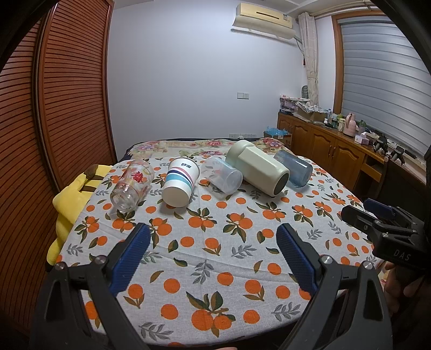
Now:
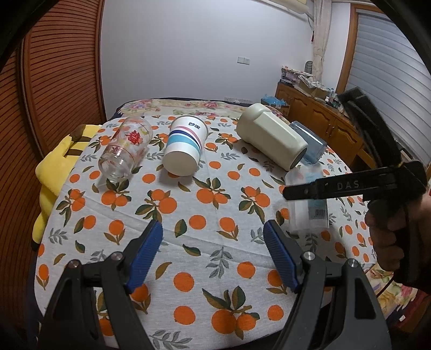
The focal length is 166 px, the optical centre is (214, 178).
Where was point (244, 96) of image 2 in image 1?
[248, 131]
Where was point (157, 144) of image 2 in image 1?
[158, 182]
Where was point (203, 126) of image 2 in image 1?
[194, 165]
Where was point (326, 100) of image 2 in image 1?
[325, 122]
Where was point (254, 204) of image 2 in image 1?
[237, 227]
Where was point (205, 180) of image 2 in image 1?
[196, 210]
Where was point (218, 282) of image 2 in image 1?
[200, 287]
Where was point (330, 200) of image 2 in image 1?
[317, 218]
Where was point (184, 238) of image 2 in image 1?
[175, 253]
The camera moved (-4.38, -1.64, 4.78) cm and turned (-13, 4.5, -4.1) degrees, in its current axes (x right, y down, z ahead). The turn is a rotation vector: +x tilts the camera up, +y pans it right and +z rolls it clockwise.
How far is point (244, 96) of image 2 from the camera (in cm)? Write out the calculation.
In image 1: (248, 131)
Lens distortion: too large to triangulate
Depth: about 211.6 cm
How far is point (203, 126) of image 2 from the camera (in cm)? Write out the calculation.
In image 1: (194, 165)
Lens distortion: small
With the camera's turn undone = (194, 165) rotated by (13, -4.5, 4.1) degrees = (182, 123)
Shift in x = 182 - 203 = -21 px
Pixels from centre = 182 - 214 = -32 px
Depth = (focal length * move right - pixels from centre * move ahead) / shift = (166 * (-4.38) - (-32) * 4.78) / (-21) = (-727.08 - (-152.96)) / (-21) = -574.12 / (-21) = 27.3 cm
